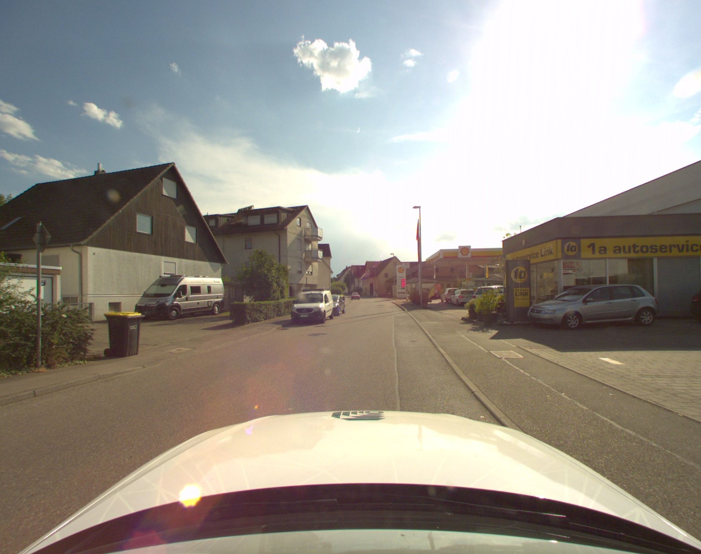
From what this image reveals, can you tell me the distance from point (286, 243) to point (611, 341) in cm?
3151

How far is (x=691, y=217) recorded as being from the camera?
12.9m

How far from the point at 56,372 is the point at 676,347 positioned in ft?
44.3

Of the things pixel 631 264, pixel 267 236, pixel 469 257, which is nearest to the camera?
pixel 631 264

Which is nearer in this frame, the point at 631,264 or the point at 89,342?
the point at 89,342

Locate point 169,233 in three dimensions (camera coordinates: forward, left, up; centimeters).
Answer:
(2158, 1210, 287)

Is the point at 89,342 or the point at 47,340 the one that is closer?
the point at 47,340

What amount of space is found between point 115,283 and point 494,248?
3079cm

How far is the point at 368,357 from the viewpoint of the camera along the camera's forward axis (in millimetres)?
7517

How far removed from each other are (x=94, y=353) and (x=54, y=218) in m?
17.1

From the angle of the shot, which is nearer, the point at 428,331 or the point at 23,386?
the point at 23,386

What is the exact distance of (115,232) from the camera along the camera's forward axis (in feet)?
59.6

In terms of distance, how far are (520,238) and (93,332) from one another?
17994 mm

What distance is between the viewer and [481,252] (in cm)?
3158

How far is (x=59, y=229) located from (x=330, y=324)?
1617 centimetres

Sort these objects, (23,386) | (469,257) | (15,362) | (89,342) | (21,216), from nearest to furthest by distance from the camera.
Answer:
1. (23,386)
2. (15,362)
3. (89,342)
4. (21,216)
5. (469,257)

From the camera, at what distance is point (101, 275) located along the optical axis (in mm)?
17309

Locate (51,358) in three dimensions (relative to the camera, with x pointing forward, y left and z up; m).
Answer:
(6.53, 6.15, -1.65)

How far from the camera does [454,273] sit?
77.2m

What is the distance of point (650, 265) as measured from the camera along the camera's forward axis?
13.1 metres

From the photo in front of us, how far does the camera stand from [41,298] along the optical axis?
6.39m

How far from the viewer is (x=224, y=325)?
50.2 feet

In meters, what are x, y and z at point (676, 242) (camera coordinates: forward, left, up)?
(12.71, -13.07, 1.33)
